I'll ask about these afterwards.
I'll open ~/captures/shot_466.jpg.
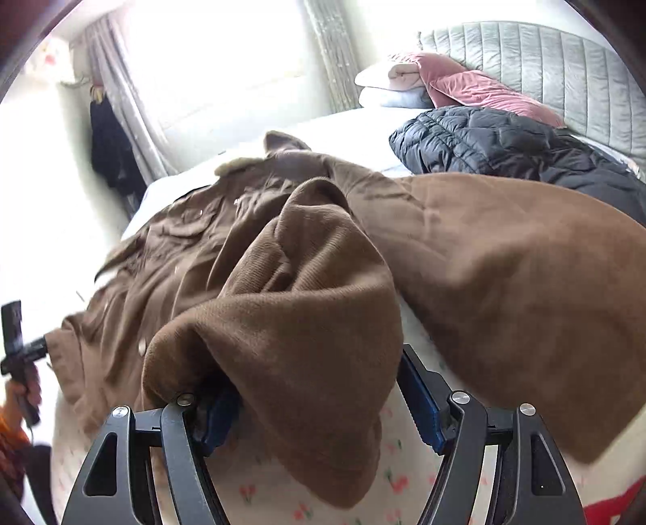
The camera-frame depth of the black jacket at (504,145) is 21.9cm.
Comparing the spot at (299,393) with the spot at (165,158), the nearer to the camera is the spot at (299,393).
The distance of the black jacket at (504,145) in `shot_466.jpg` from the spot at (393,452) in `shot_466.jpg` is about 35.1cm.
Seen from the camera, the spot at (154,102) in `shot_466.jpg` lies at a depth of 144.2cm.
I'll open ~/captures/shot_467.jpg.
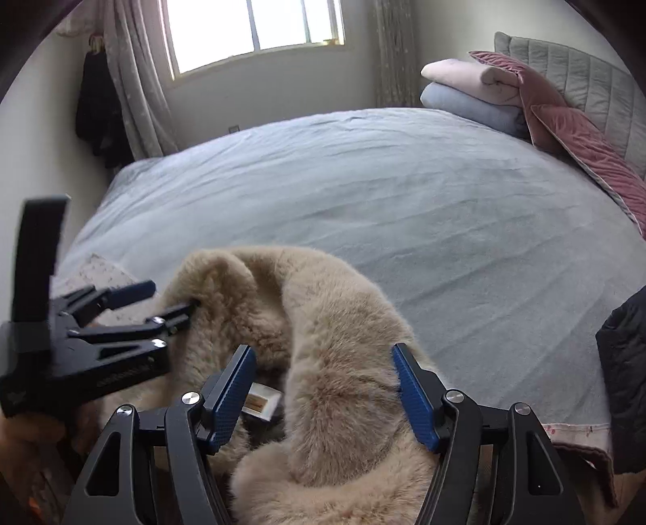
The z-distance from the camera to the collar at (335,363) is 10.8cm.
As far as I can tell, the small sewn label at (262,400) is 13.9cm from the camera.
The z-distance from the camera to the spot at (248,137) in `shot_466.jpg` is 204.8cm.
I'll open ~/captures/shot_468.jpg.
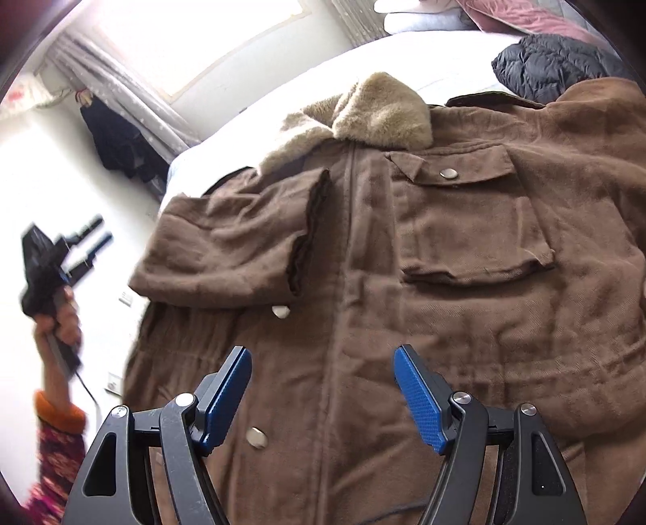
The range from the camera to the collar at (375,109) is 25.4cm.
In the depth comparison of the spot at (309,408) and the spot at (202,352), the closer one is the spot at (309,408).
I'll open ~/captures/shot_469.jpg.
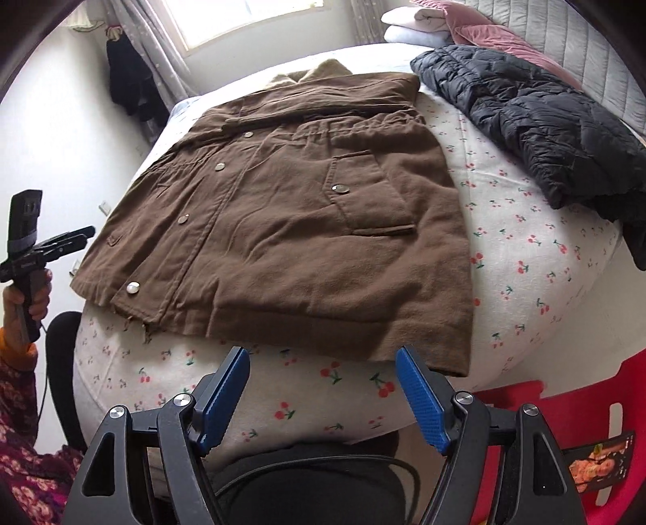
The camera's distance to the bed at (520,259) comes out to 15.7cm.
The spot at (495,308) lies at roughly 14.7cm from the camera.
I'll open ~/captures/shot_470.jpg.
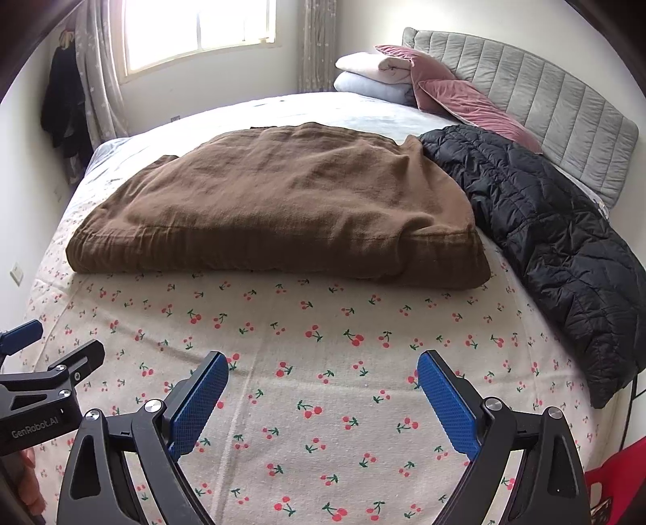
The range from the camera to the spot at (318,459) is 12.8cm.
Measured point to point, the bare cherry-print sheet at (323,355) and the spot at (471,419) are 13.0cm apart.
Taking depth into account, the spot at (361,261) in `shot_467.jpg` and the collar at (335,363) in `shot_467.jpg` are 17.0cm apart.
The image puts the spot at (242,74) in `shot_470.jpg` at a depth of 156.3cm.
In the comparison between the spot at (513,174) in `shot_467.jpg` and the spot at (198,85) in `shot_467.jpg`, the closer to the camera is the spot at (513,174) in `shot_467.jpg`.
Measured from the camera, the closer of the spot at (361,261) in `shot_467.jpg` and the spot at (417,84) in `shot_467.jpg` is the spot at (361,261) in `shot_467.jpg`.
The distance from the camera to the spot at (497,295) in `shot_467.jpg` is 21.3cm.
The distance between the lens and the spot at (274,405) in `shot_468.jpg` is 16.2cm.
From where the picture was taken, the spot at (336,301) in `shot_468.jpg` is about 18.8cm away.
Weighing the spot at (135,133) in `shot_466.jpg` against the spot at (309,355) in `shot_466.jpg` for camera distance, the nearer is the spot at (309,355) in `shot_466.jpg`.
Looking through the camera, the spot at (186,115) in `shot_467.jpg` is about 136.4cm away.
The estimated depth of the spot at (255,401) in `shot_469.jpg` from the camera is 14.7cm.
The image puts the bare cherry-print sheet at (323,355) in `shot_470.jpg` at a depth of 18.0cm.
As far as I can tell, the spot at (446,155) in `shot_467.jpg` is 43.9cm from the camera.
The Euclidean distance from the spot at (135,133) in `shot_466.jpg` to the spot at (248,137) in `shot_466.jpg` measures 112.0cm.
